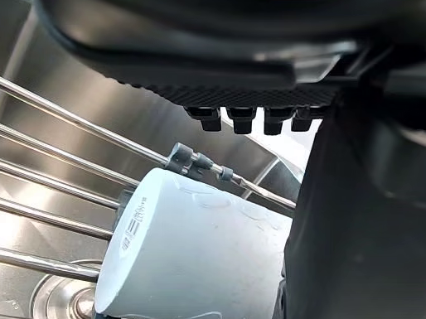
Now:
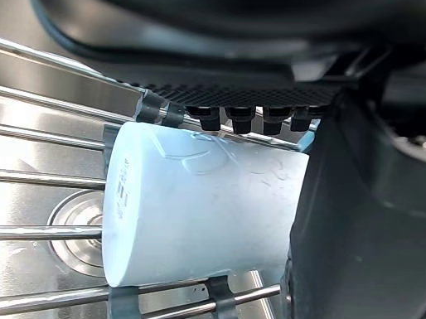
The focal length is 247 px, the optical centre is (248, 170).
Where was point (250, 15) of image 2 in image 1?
on the gripper
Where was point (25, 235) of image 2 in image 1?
[36, 265]
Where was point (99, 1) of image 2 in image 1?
on the gripper
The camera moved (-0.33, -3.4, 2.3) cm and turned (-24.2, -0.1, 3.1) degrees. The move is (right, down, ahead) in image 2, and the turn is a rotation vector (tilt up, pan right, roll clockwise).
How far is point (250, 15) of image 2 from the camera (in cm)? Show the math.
Match in image 1: it moves with the camera, so can't triangulate
Estimated depth ≈ 4.2 cm
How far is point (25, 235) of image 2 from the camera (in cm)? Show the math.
Match in image 1: (36, 265)
Lens distortion: small
Without the rotation = (36, 265) rotated by (24.2, 0.1, -3.1) degrees = (55, 167)
Disparity in y = 167 − 235 = -68 px
Pixels from centre = 167 − 170 = -3 px
Depth = (focal length × move down − pixels from centre × move ahead) / disparity = (247 × (-3.4) − (-3) × 2.3) / (-68) = (-839.8 − (-6.9)) / (-68) = -832.9 / (-68) = 12.2 cm
